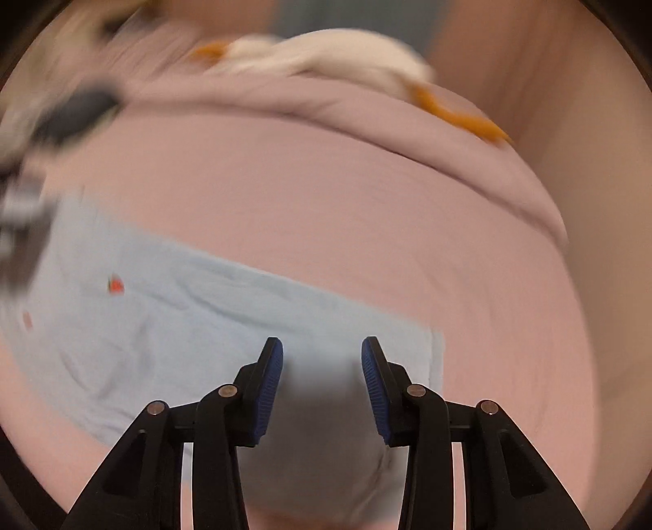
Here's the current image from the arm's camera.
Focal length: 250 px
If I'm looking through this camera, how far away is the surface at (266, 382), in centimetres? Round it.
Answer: approximately 9 centimetres
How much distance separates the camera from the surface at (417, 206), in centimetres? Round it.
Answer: approximately 29 centimetres
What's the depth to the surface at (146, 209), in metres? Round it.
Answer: approximately 0.20 metres
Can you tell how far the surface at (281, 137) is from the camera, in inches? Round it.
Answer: approximately 13 inches
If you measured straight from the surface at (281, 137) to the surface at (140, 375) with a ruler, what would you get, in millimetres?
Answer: approximately 347 millimetres
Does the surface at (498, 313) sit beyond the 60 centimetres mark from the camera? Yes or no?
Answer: no
